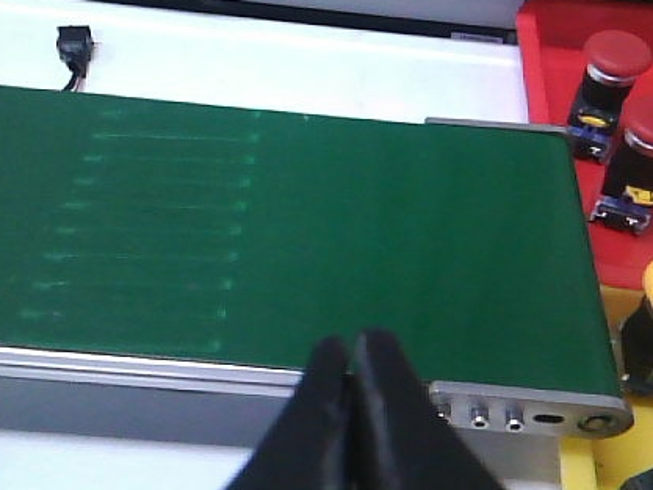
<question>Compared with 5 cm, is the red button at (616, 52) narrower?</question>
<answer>Yep</answer>
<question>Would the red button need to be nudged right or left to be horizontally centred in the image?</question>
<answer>left</answer>
